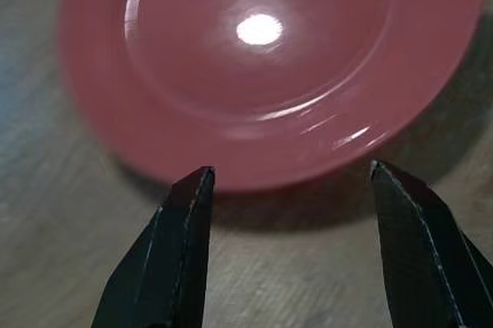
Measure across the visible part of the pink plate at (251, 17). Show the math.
True span ≈ 20.9 cm
Edges: (61, 17), (477, 17)
Span in the image = 477 - 61 = 416 px
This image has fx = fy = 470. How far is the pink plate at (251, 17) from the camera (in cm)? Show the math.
Distance = focal length × true span / span in the image = 470 × 20.9 / 416 = 23.6 cm
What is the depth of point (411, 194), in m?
0.088
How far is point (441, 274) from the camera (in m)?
0.072
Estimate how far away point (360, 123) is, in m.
0.196
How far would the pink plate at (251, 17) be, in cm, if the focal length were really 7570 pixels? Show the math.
Distance = focal length × true span / span in the image = 7570 × 20.9 / 416 = 380.3 cm
